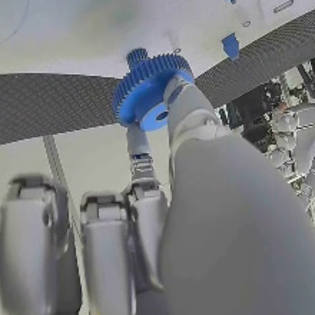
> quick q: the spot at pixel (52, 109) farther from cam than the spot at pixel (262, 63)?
no
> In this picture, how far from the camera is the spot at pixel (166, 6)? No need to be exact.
That's 142 mm.
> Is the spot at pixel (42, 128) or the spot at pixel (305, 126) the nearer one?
Going with the spot at pixel (305, 126).
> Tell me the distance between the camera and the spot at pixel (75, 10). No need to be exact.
Roughly 112 mm.
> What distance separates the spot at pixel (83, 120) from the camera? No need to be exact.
Roughly 304 mm.
